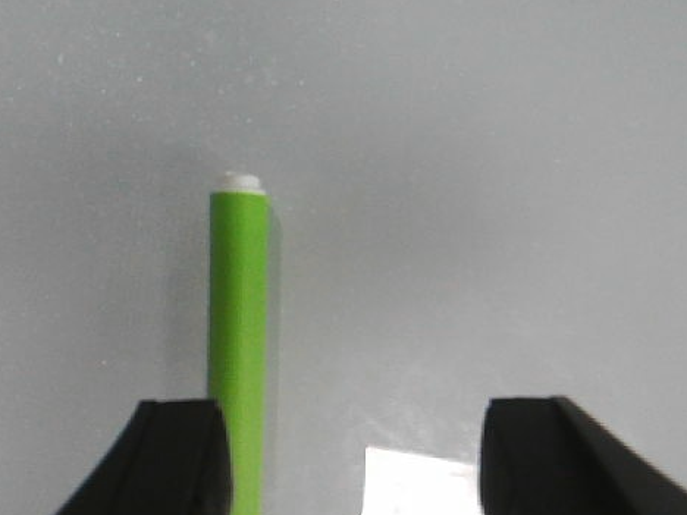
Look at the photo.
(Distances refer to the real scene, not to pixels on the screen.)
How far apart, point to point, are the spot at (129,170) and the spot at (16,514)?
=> 10.3 centimeters
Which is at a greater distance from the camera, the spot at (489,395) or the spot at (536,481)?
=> the spot at (489,395)
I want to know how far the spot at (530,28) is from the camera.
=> 21.3 centimeters
